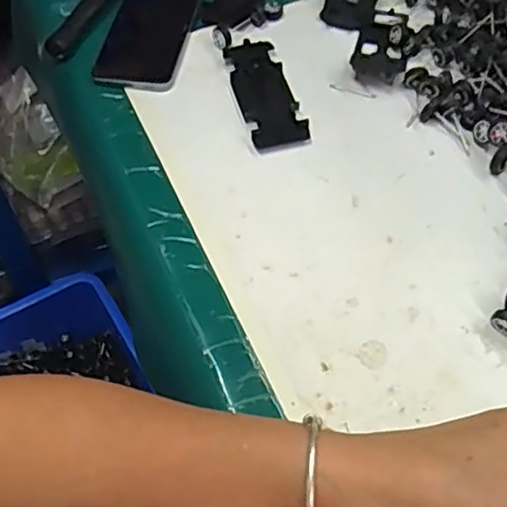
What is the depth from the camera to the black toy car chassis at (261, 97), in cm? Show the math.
Opposite edges: (244, 41), (286, 148)
Real span across the line of sight ≈ 10.0 cm
Apparent span = √((286 - 244)² + (148 - 41)²) = 115 px
Focal length ≈ 630 px
Distance from the camera = focal length · real span / apparent span = 630 · 10.0 / 115 = 54.8 cm
